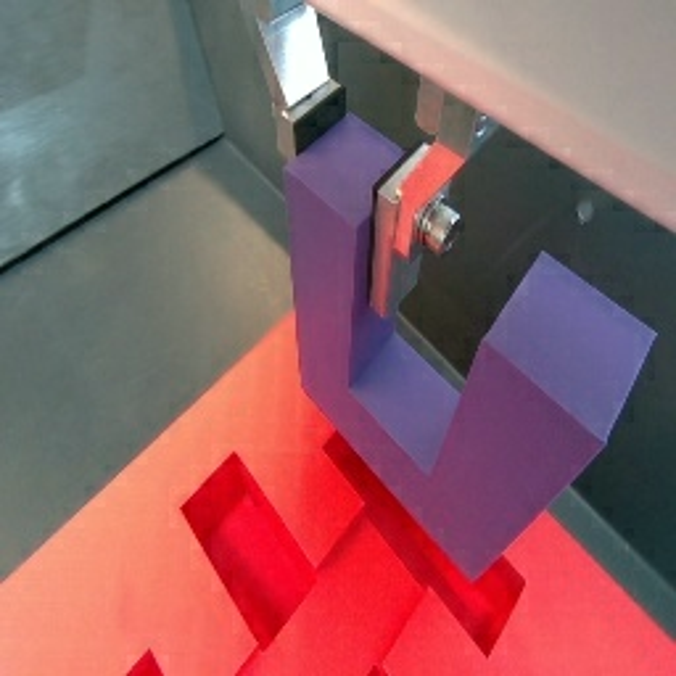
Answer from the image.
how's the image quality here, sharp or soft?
It's a bit soft and low-res, with some compression artifacts, but the main shapes are clear.
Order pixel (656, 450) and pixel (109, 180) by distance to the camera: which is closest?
pixel (656, 450)
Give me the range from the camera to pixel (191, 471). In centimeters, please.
21.0
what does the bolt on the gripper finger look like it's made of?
It looks like shiny metal, probably steel.
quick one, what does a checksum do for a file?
It gives a short value computed from the file's contents so you can check whether the data was changed or corrupted.
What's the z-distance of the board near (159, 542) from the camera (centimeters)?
19.4
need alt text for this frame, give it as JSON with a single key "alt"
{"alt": "A gripper holding a purple U-shaped block above a red surface with recessed slots"}
